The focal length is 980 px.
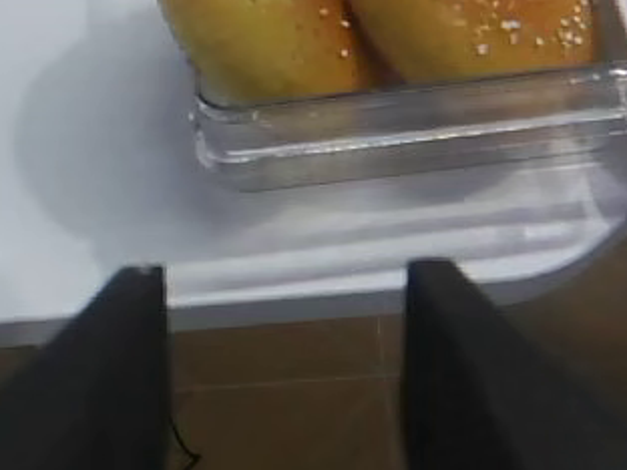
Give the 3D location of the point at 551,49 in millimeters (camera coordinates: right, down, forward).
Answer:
(62, -49, 258)

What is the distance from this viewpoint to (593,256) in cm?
28.2

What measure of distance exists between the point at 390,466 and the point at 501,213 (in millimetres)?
792

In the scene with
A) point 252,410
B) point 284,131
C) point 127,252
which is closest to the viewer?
point 284,131

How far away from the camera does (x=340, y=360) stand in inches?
43.37

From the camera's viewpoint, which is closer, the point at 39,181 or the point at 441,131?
the point at 441,131

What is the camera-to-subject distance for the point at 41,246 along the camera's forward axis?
0.285 metres

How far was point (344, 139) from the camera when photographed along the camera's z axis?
0.817 feet

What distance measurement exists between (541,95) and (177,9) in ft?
0.311

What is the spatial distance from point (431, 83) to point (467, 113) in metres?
0.012

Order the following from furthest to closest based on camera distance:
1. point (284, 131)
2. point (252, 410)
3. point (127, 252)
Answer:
point (252, 410) → point (127, 252) → point (284, 131)

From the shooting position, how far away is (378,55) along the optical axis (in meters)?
0.266

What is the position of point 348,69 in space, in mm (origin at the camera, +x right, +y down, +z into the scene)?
(9, -44, 260)

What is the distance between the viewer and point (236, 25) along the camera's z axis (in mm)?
244

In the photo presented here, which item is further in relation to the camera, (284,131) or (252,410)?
(252,410)

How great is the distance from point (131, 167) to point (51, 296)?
0.048 m

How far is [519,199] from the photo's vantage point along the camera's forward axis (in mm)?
291

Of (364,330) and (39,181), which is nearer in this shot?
(39,181)

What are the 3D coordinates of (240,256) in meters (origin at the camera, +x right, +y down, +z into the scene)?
(-0.021, 0.006, 0.282)

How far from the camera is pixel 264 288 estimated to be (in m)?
0.277

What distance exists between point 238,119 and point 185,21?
0.030 m

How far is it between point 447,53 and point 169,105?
0.335ft

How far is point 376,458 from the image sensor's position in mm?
1049
